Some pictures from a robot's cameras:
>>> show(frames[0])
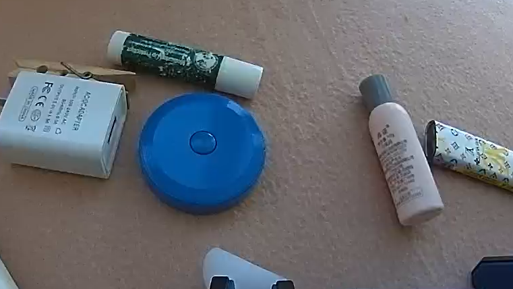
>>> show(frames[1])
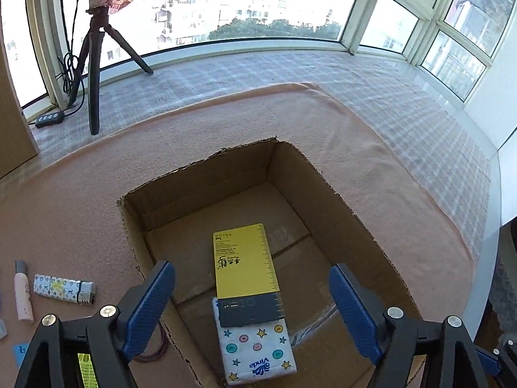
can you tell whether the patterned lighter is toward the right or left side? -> left
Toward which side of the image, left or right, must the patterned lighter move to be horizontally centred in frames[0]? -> left
